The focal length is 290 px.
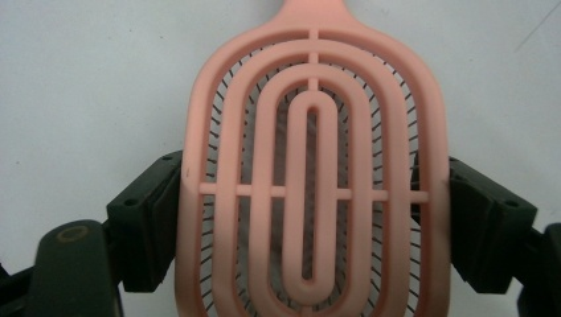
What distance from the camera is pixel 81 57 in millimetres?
119

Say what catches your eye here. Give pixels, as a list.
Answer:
- brush [311,178]

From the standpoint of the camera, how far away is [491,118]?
0.393 feet

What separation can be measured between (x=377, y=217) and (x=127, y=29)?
123mm

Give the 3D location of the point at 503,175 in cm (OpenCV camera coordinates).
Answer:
(9.1, 0.7, 11.7)

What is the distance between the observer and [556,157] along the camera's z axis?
11.8 cm

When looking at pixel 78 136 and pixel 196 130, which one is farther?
pixel 78 136

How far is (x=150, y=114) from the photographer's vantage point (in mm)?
117

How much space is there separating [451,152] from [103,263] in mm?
124

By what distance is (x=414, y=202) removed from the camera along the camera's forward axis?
2.82 inches

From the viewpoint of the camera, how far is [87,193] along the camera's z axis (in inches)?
4.41

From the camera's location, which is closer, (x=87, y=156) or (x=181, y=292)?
(x=181, y=292)

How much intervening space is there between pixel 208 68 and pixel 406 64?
5.4 cm

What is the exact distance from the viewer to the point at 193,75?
4.68 inches

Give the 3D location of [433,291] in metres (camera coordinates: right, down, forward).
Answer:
(0.036, 0.032, 0.068)

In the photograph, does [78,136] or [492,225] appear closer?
[492,225]

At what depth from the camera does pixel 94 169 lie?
11.3cm

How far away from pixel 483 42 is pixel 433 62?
0.082 feet
